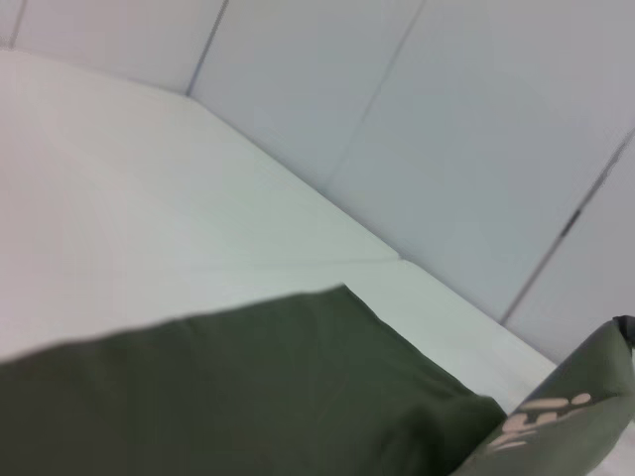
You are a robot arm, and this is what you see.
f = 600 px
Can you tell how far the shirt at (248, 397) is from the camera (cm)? 45.3cm
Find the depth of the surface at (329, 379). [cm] 53.2cm
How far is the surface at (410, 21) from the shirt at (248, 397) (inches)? 30.4in
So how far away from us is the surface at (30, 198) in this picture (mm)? 561mm
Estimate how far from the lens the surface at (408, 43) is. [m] 1.020m
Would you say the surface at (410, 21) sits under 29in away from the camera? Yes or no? no
